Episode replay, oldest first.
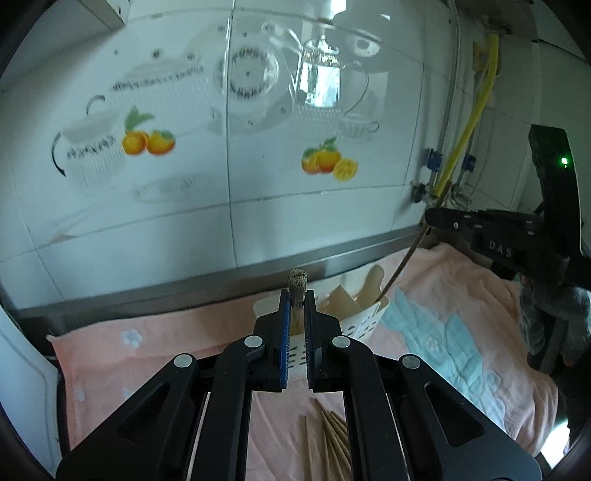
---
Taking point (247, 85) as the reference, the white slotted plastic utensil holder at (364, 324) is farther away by 78 mm.
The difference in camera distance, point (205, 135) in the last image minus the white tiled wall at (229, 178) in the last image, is -42 mm.
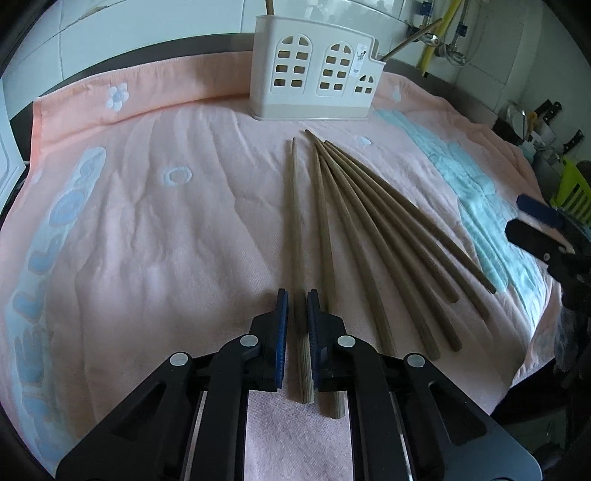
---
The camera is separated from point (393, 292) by 140 mm.
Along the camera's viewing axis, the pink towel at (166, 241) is 136 mm out.
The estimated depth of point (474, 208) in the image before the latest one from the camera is 524 mm.
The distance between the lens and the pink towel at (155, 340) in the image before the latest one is 289 mm.
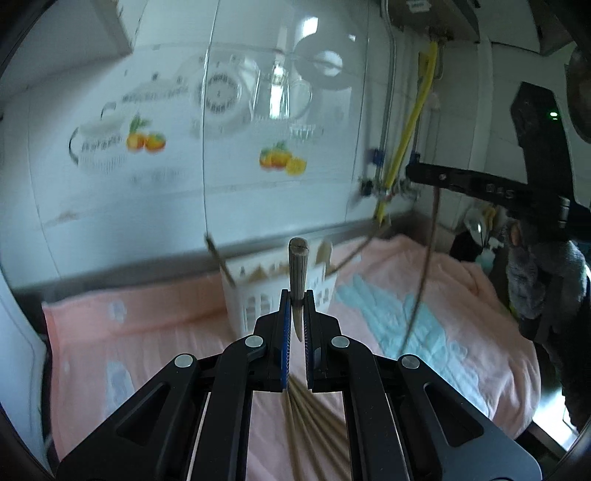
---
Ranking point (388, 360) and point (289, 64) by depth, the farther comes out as point (289, 64).
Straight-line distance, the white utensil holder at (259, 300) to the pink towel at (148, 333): 238 mm.
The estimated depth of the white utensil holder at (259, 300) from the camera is 306 mm.
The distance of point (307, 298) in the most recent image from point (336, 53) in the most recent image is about 467 mm.
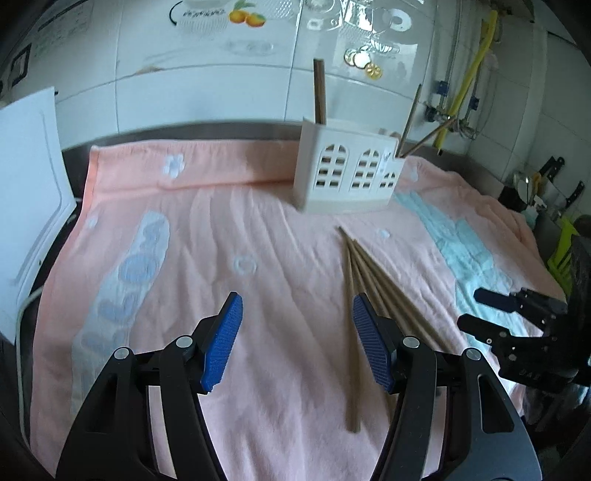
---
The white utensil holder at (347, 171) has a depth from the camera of 331 mm.
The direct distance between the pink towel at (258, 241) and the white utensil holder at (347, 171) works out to 169 mm.
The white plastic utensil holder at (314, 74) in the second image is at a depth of 232 mm.
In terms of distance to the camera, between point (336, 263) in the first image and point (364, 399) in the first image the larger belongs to point (336, 263) in the first image.
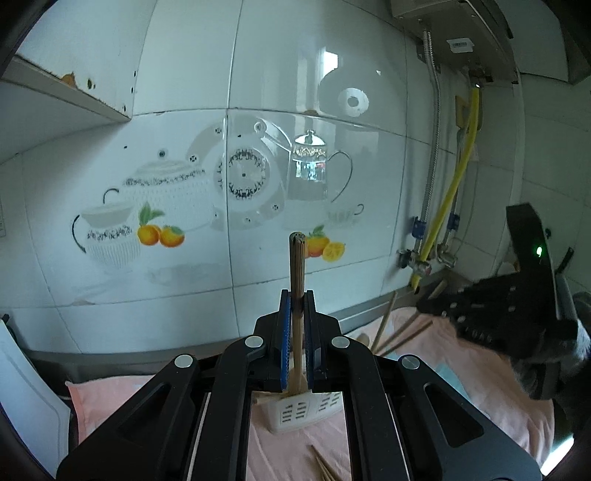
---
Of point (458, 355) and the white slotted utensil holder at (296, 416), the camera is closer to the white slotted utensil holder at (296, 416).
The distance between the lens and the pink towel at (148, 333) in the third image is 326 mm.
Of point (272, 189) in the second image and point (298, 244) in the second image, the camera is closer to point (298, 244) in the second image.
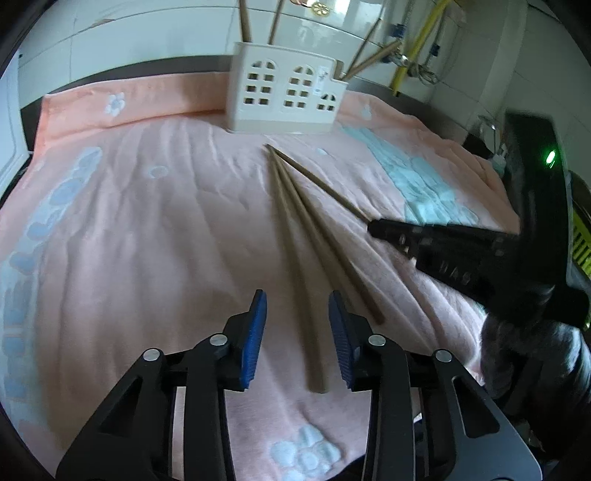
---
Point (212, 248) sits 163 mm from the camera.
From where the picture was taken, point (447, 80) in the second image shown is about 447 mm away.
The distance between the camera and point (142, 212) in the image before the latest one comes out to 236 mm.
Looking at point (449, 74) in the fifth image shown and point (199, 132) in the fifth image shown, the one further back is point (449, 74) in the fifth image shown.
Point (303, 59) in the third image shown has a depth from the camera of 320 mm.
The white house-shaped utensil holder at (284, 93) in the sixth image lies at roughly 288 mm from the camera.
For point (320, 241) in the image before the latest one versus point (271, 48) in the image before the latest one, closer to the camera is point (271, 48) in the image before the latest one.
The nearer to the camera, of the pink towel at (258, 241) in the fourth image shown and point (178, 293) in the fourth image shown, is point (178, 293) in the fourth image shown.
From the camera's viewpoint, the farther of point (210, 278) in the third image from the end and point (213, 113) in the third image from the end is point (213, 113) in the third image from the end.
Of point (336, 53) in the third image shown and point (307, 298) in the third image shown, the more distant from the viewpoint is point (336, 53) in the third image shown.
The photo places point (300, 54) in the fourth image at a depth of 315 mm.
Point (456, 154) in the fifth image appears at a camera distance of 472 mm.
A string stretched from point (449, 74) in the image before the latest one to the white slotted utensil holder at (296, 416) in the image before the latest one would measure 824 mm.
